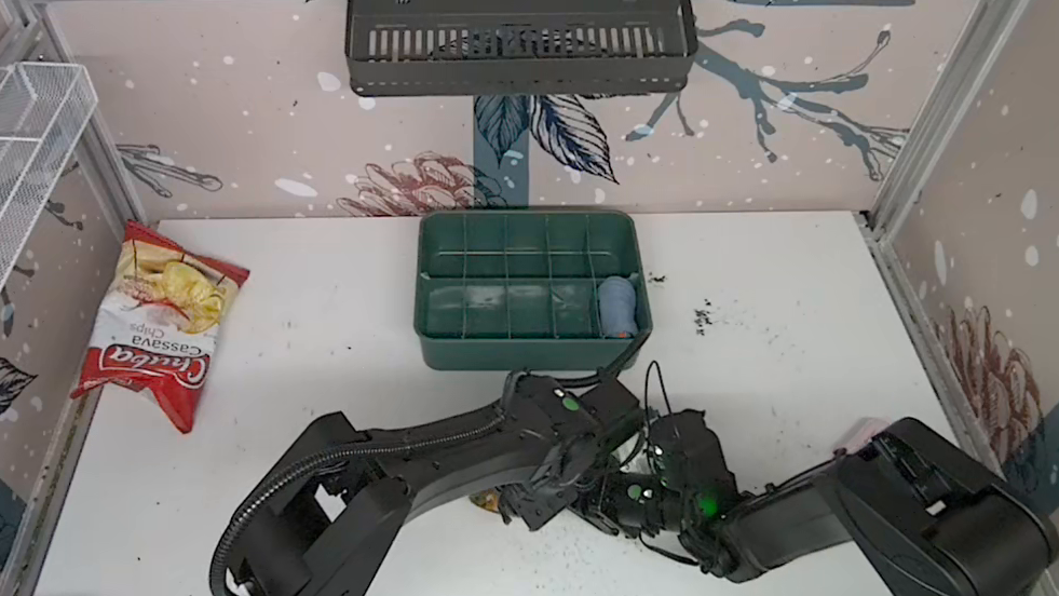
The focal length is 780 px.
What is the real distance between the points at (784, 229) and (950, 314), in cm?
25.5
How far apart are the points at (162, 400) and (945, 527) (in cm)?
85.3
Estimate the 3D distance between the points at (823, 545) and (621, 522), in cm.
26.1
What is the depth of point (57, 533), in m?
0.917
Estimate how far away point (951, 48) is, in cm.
103.8
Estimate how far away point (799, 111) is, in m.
1.129
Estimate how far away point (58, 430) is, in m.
1.057
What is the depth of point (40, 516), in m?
0.976
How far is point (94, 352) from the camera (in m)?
0.964
